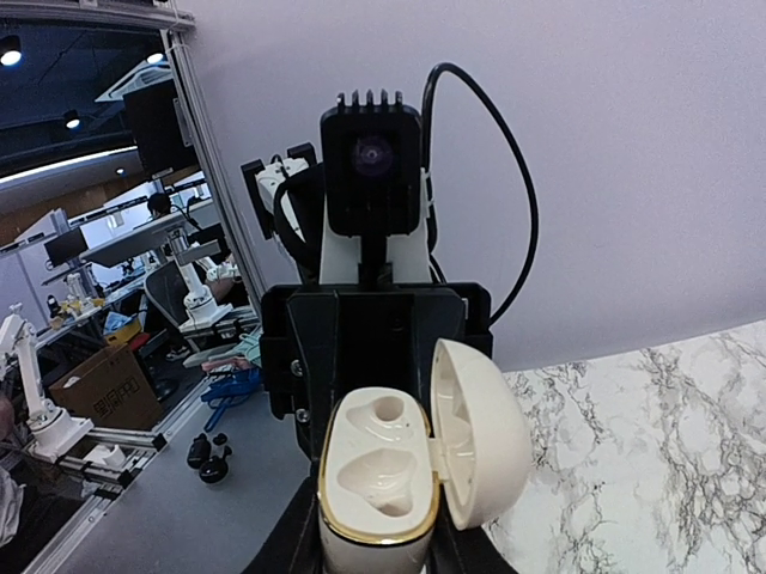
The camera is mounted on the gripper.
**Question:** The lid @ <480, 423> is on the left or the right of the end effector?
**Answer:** Right.

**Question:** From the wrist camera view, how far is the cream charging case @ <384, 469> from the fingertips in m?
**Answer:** 0.020m.

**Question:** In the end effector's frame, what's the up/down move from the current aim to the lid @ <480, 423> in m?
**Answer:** Up 0.032m.

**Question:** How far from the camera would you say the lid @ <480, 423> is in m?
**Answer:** 0.072m.

